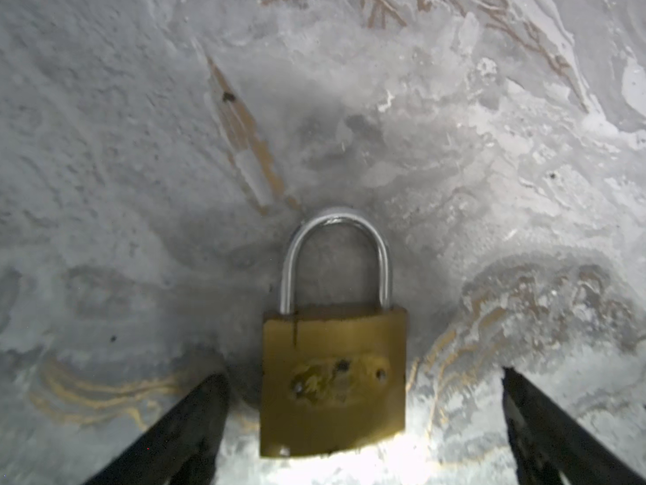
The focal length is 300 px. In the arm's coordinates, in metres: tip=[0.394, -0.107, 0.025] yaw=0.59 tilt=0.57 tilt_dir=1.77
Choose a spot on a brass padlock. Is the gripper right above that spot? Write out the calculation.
Brass padlock: at (335, 351)
Spot straight below the gripper: (364, 394)
Gap right in the picture ≈ -0.010 m
Gap up in the picture ≈ 0.014 m
Picture right, in the arm's axes = (cos(yaw), sin(yaw)) = (cos(0.59), sin(0.59)) = (0.831, 0.556)
Picture up, in the arm's axes = (-sin(yaw), cos(yaw)) = (-0.556, 0.831)
Move = gap right * picture right + gap up * picture up = -0.010 * (0.831, 0.556) + 0.014 * (-0.556, 0.831) = (-0.016, 0.006) m
Target = tip + move = (0.394, -0.107) + (-0.016, 0.006) = (0.378, -0.101) m
Distance to move = sqrt((-0.016)^2 + 0.006^2) = 0.017 m
Lined up (within 0.02 m)? 0.017 < 0.02, so yes
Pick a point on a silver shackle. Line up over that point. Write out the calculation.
Silver shackle: at (335, 215)
Spot straight below the gripper: (364, 394)
Gap right in the picture ≈ -0.008 m
Gap up in the picture ≈ 0.055 m
Picture right, in the arm's axes = (cos(yaw), sin(yaw)) = (cos(0.59), sin(0.59)) = (0.831, 0.556)
Picture up, in the arm's axes = (-sin(yaw), cos(yaw)) = (-0.556, 0.831)
Move = gap right * picture right + gap up * picture up = -0.008 * (0.831, 0.556) + 0.055 * (-0.556, 0.831) = (-0.037, 0.041) m
Target = tip + move = (0.394, -0.107) + (-0.037, 0.041) = (0.357, -0.066) m
Distance to move = sqrt((-0.037)^2 + 0.041^2) = 0.055 m
Already lined up (within 0.02 m)? 0.055 >= 0.02, so no
